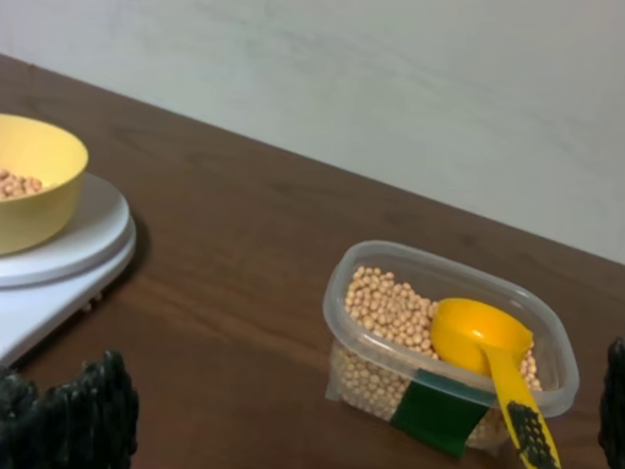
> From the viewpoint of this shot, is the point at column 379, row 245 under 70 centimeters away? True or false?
true
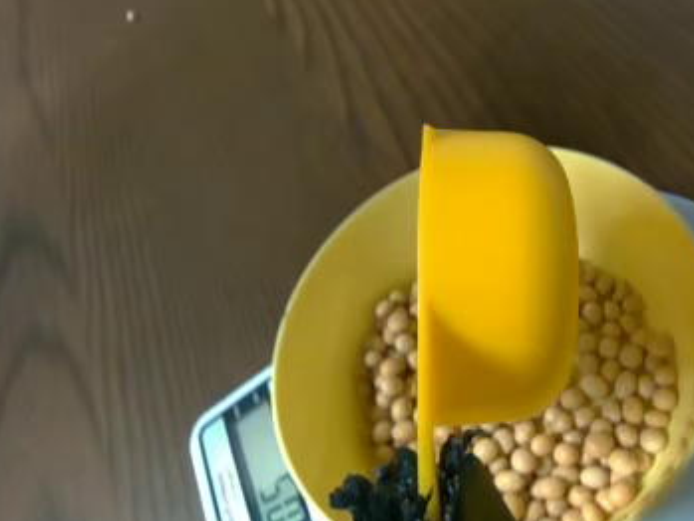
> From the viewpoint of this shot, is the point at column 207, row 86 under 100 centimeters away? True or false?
true
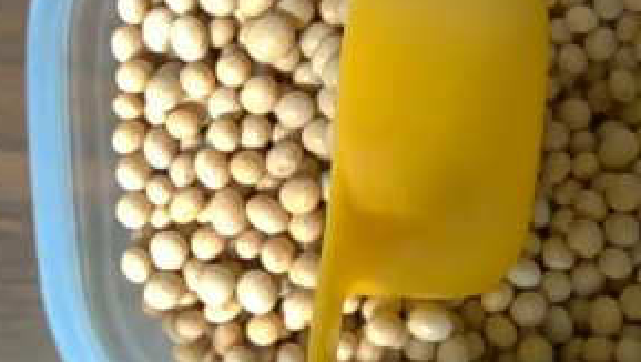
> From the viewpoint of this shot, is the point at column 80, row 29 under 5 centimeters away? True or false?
false
